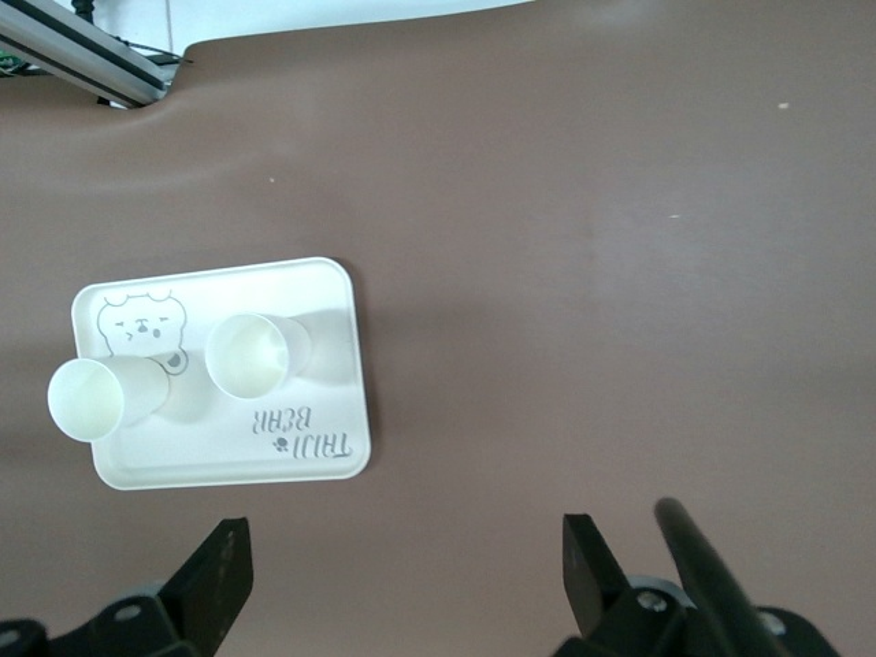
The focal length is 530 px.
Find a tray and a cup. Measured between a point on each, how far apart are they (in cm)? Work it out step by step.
Tray: pixel (303, 431), depth ≈ 53.7 cm
Cup: pixel (99, 396), depth ≈ 51.0 cm
Gap in the image plane ≈ 19.6 cm
Depth gap = 53.7 - 51.0 = 2.7 cm
Distance = sqrt(gap in the image plane^2 + depth gap^2) = sqrt(19.6^2 + 2.7^2) = 19.8 cm
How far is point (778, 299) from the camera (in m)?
0.467
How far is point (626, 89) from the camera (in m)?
0.471
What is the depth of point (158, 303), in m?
0.550
